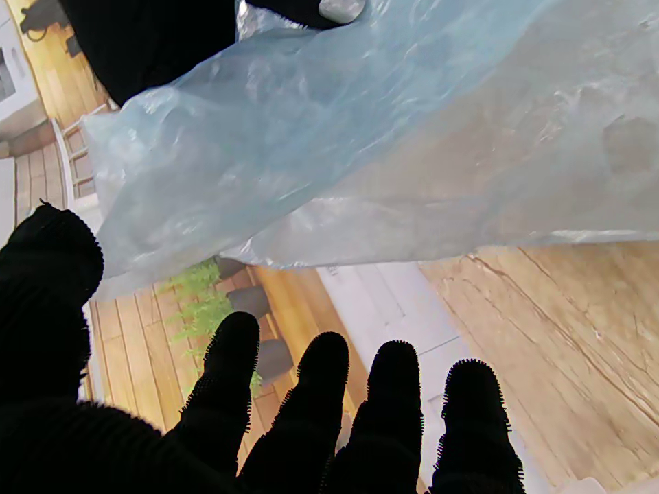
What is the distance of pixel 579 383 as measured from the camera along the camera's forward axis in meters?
0.277

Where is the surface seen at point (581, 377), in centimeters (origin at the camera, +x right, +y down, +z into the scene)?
(16.6, 8.7, 27.1)

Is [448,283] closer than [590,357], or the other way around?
[590,357]

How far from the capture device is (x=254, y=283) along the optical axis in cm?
53.2

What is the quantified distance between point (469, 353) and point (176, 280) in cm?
39.8

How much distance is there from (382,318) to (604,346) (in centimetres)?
28.2

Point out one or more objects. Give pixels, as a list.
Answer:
- film (368, 136)

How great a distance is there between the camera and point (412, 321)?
1.631 feet

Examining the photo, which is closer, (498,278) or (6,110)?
(498,278)

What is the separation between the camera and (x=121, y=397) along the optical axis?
435 mm

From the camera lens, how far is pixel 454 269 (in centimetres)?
39.8

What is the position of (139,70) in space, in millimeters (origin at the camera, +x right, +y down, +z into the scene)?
(-68, -64, 129)

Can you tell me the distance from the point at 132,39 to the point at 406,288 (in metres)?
0.443

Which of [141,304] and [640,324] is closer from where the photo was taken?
[640,324]

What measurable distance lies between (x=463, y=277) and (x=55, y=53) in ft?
2.824

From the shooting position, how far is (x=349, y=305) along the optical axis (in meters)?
0.516

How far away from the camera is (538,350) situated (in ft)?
1.011

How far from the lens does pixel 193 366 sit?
1.524ft
